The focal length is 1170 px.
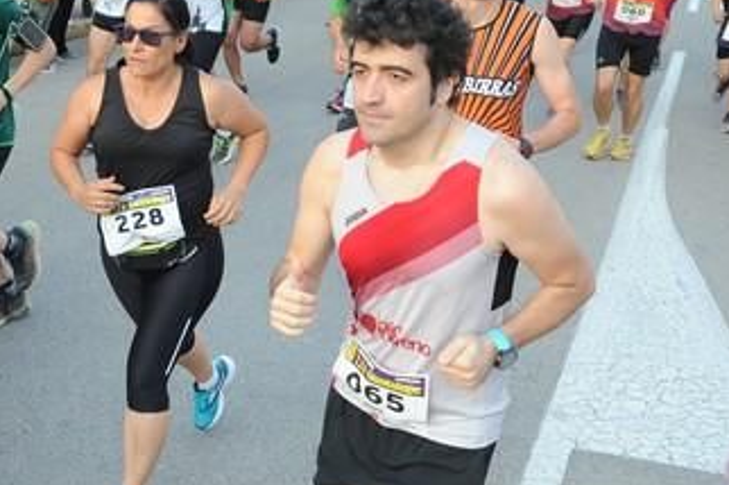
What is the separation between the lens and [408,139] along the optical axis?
2.72 m

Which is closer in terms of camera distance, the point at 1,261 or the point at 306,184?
the point at 306,184

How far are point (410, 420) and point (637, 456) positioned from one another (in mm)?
2130

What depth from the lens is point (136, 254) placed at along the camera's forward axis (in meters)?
3.92

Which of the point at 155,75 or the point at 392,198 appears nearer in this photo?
the point at 392,198

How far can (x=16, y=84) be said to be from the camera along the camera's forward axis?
535 cm

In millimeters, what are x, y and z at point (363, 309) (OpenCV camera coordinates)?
(-6, 164, 2864)

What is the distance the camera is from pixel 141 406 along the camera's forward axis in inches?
149

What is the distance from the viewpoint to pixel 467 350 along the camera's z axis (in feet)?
8.40

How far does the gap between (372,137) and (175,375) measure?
9.17 ft

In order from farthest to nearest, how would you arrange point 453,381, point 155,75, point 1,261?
point 1,261 > point 155,75 > point 453,381

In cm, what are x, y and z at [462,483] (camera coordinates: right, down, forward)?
(23, 58, 282)

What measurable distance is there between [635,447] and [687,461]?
0.65 feet

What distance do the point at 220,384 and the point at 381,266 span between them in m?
2.11

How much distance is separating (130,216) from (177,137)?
31 centimetres

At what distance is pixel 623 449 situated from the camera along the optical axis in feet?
15.5

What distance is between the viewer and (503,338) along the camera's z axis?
271 cm

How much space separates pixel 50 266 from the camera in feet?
20.8

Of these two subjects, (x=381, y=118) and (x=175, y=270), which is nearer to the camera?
(x=381, y=118)

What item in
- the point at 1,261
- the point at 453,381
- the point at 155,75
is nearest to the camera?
the point at 453,381

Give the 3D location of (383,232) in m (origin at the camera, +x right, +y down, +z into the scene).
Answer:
(0.04, -0.02, 2.75)

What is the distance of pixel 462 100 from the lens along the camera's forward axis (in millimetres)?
5170

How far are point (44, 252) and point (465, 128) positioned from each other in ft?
14.0
